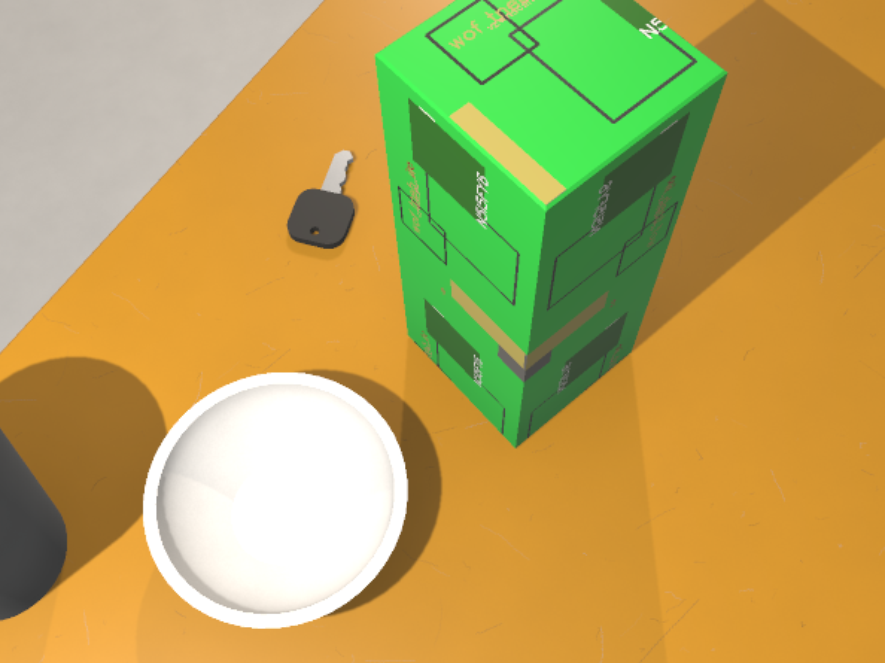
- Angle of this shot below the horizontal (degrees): 63
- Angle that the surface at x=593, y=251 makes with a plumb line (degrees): 0
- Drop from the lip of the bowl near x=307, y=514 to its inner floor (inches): 0.9
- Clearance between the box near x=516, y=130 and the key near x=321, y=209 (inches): 2.0
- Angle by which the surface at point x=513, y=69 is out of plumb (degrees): 90
